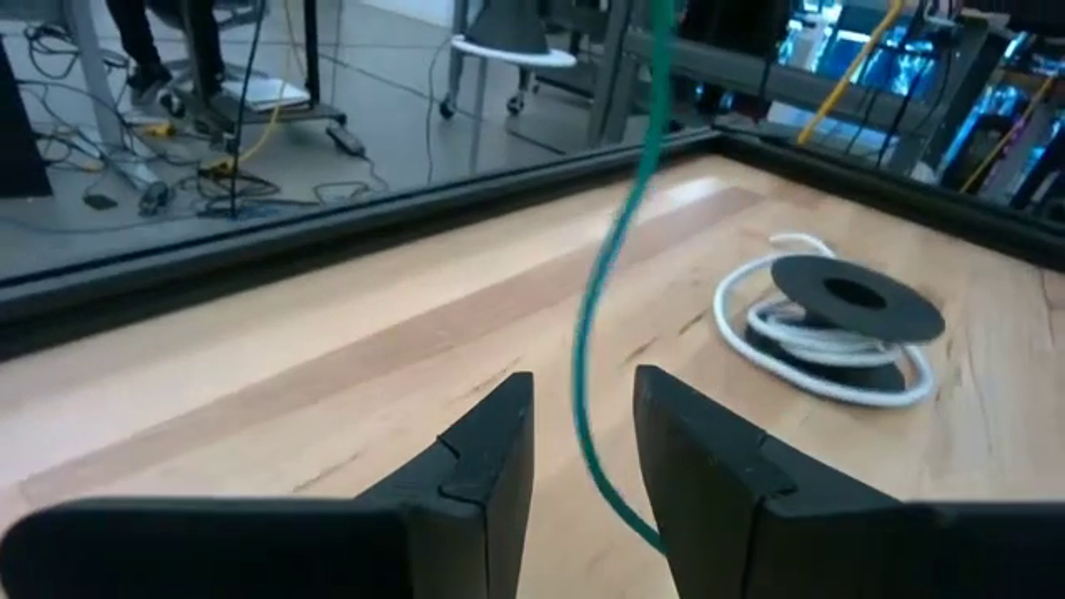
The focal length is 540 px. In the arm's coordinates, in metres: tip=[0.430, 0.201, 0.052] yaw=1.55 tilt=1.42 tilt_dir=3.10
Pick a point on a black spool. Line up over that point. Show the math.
Black spool: pixel (852, 298)
Where the gripper would land: (539, 565)
Gap right in the image ~ 0.131 m
Gap up in the image ~ 0.119 m
Image right, in the arm's axes = (cos(yaw), sin(yaw)) = (cos(1.55), sin(1.55)) = (0.021, 1.000)
Image up, in the arm's axes = (-sin(yaw), cos(yaw)) = (-1.000, 0.021)
Move = gap right * image right + gap up * image up = 0.131 * (0.021, 1.000) + 0.119 * (-1.000, 0.021) = (-0.116, 0.133) m
Target = tip + move = (0.430, 0.201) + (-0.116, 0.133) = (0.314, 0.334) m
Distance to move = sqrt((-0.116)**2 + 0.133**2) = 0.176 m
Lined up before moving (within 0.02 m)? 0.176 >= 0.02, so no
